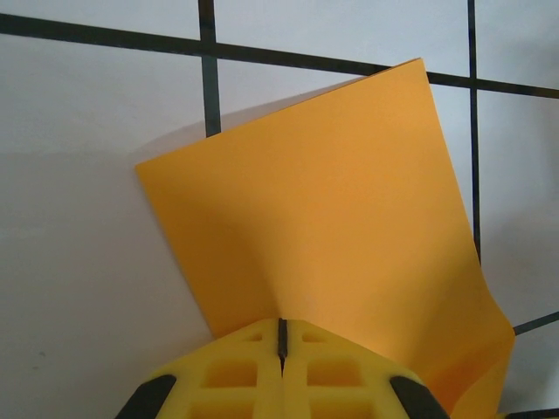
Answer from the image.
The paper located at (x=332, y=209) or the spot at (x=554, y=158): which one is farther away from the camera? Answer in a sentence. It's the spot at (x=554, y=158).
What's nearer the camera in this picture, the spot at (x=286, y=202) or the spot at (x=493, y=260)? Answer in a sentence. The spot at (x=286, y=202) is closest.
How far do you reckon the paper located at (x=332, y=209) is from the spot at (x=260, y=135) (millimeters)? Tell me briefly. approx 30 mm
